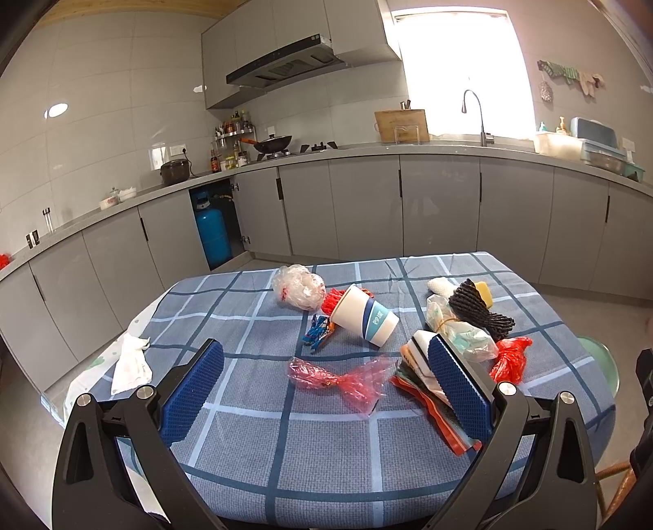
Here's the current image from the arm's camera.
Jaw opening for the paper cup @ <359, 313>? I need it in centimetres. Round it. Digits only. 5
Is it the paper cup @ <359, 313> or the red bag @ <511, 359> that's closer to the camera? red bag
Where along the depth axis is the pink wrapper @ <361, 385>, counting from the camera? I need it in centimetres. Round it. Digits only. 29
